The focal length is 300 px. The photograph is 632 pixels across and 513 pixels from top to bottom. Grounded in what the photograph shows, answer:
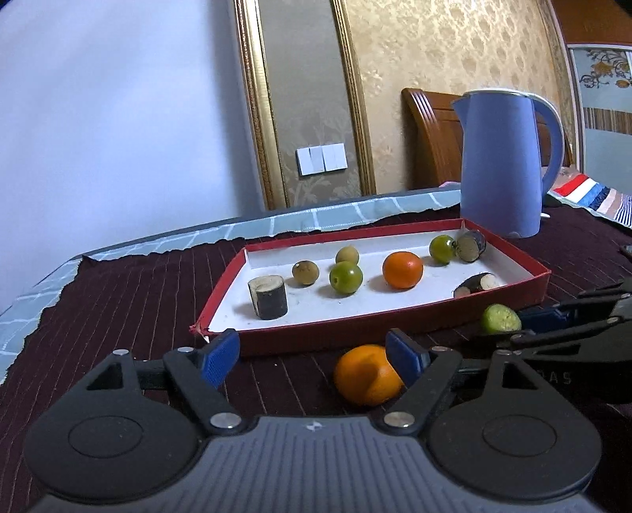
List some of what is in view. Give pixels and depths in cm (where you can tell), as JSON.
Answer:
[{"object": "red tray", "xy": [395, 322]}, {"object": "blue electric kettle", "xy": [507, 164], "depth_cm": 35.0}, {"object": "orange", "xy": [365, 375], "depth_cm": 16.7}, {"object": "orange-red tomato", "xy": [403, 269], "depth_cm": 28.6}, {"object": "dark maroon cloth", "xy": [118, 308], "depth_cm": 34.6}]

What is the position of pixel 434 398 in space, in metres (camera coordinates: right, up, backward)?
(0.032, -0.036, -0.067)

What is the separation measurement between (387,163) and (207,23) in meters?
0.874

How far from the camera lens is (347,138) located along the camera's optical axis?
96.1 centimetres

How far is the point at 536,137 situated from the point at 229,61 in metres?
0.920

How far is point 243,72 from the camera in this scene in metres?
0.760

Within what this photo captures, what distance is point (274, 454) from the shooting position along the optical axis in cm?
5.0

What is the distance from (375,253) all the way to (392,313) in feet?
0.603

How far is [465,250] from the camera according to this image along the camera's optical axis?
32.2cm

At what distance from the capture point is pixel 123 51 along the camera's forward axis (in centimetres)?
65.7

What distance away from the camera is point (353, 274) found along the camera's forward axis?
0.295 m

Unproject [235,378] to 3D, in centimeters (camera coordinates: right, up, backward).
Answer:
(-6.1, -9.1, -21.4)

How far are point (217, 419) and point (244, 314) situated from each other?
9.32 inches

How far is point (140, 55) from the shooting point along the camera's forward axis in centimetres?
68.8

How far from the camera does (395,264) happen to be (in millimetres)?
290

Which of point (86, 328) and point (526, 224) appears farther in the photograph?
point (526, 224)

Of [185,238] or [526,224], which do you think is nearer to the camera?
[526,224]

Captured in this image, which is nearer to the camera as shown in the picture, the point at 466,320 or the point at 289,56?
the point at 466,320
